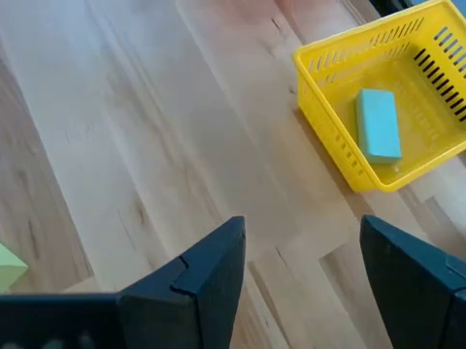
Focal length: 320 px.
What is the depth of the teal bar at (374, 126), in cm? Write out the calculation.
Physical size ≈ 3.2 cm
Opposite edges: (357, 128), (397, 125)
Apparent size = √((397 − 357)² + (128 − 125)²) = 40 px
Depth = focal length × physical size / apparent size = 320 × 3.2 / 40 = 25.6 cm
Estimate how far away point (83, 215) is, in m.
0.21
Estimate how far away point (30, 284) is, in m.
0.19
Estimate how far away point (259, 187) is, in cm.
23.8
